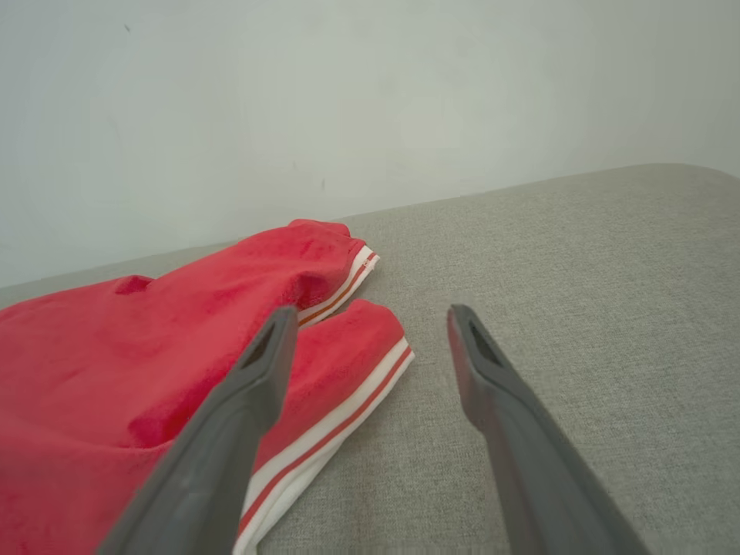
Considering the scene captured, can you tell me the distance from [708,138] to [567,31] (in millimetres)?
248

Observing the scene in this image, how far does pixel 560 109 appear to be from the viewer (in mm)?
465

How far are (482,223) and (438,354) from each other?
0.517ft

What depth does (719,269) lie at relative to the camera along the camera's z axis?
220 millimetres

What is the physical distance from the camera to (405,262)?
0.290 meters

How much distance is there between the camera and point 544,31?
42.2cm

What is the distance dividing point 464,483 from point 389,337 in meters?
0.071

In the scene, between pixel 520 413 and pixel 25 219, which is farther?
pixel 25 219

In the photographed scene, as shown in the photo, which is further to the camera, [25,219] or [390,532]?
[25,219]

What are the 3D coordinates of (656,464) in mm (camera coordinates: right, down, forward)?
(113, 74, 142)

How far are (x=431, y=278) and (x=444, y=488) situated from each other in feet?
0.462

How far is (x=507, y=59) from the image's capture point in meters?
0.440

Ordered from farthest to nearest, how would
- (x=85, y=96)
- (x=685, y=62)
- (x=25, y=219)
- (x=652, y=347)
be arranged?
(x=25, y=219), (x=85, y=96), (x=685, y=62), (x=652, y=347)

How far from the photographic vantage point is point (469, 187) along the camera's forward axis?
52.7 centimetres

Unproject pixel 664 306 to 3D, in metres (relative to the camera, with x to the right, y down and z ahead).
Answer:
(0.165, 0.016, 0.203)

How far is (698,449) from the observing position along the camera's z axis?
14.2 cm

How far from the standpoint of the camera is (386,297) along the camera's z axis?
25.6 centimetres

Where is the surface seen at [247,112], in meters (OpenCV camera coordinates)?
(-0.156, -0.212, 0.487)

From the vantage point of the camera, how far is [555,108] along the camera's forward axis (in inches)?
18.30

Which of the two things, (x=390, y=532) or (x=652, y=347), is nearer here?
(x=390, y=532)

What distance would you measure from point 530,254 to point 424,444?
0.161 meters

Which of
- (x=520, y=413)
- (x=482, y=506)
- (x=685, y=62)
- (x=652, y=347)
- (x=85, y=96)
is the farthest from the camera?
(x=85, y=96)
